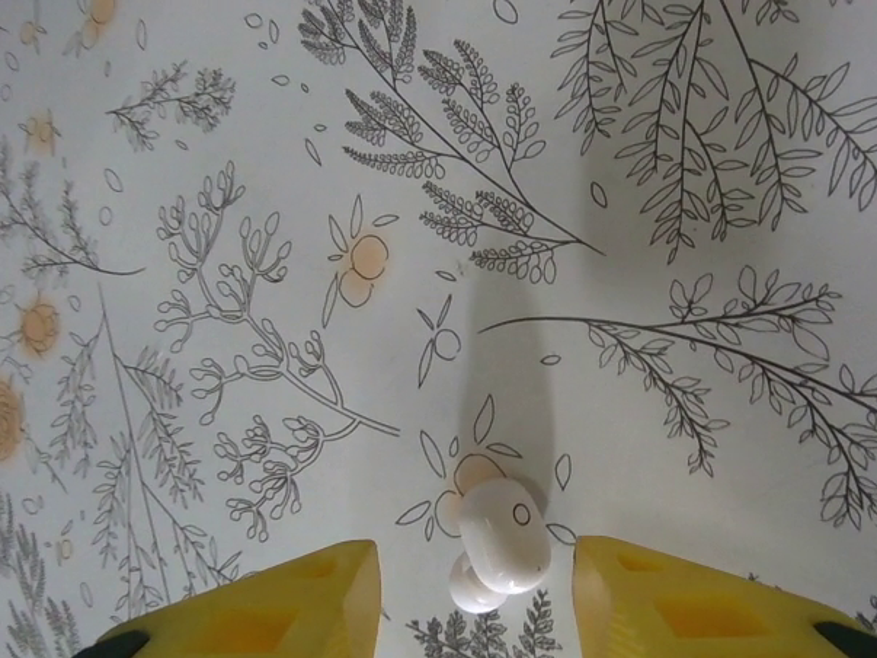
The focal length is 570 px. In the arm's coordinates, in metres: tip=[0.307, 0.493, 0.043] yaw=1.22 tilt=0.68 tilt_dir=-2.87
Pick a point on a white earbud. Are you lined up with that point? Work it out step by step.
White earbud: pixel (503, 533)
Going straight down, the gripper lands at: (523, 536)
Error right in the picture ≈ -0.004 m
Error up in the picture ≈ 0.000 m
Picture right, in the arm's axes = (cos(yaw), sin(yaw)) = (cos(1.22), sin(1.22)) = (0.344, 0.939)
Picture up, in the arm's axes = (-sin(yaw), cos(yaw)) = (-0.939, 0.344)
Move = error right × picture right + error up × picture up = -0.004 × (0.344, 0.939) + 0.000 × (-0.939, 0.344) = (-0.001, -0.004) m
Goal = tip + move = (0.307, 0.493) + (-0.001, -0.004) = (0.306, 0.489) m
Length of the move = √((-0.001)² + (-0.004)²) = 0.004 m
Lined up (within 0.02 m)? 0.004 < 0.02, so yes
